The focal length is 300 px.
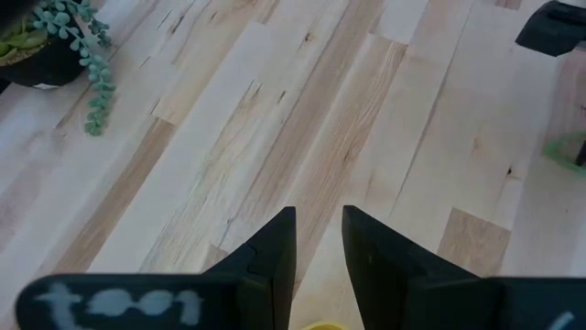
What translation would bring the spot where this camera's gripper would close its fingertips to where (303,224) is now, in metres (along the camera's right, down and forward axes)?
(-0.003, 0.029, 0.145)

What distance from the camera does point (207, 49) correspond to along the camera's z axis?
0.331 metres

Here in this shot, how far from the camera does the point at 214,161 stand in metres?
0.283

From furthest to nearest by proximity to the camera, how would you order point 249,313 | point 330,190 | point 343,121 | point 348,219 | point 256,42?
point 256,42
point 343,121
point 330,190
point 348,219
point 249,313

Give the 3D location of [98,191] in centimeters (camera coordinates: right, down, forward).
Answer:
(-19.2, 2.2, 28.7)

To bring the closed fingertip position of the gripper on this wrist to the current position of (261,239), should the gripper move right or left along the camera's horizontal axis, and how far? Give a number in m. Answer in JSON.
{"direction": "left", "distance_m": 0.019}

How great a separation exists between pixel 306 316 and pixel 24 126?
35.9 cm

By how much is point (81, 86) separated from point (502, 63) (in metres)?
0.446

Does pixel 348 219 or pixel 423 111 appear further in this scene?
pixel 423 111

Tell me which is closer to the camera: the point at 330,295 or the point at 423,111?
the point at 330,295

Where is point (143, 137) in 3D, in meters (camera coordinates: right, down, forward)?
(-0.155, -0.031, 0.301)

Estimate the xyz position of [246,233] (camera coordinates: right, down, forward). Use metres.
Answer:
(-0.042, 0.057, 0.257)

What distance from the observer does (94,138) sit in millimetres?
307

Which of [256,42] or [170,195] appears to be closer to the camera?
[170,195]

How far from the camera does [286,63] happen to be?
0.313 metres

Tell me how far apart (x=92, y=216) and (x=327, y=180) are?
8.78 inches

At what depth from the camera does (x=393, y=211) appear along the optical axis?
0.819 feet

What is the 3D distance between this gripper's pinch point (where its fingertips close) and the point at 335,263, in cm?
14.5

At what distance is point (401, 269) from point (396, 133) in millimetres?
228

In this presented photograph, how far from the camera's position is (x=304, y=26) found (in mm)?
328

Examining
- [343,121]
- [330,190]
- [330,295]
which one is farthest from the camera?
[343,121]

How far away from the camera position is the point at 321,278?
23.8cm

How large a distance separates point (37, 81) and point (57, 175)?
101 millimetres

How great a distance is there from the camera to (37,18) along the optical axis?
0.279 meters

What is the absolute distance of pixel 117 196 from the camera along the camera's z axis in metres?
0.282

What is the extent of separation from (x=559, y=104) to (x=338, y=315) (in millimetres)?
270

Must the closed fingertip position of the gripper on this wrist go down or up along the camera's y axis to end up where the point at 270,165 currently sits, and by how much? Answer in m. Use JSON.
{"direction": "up", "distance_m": 0.021}
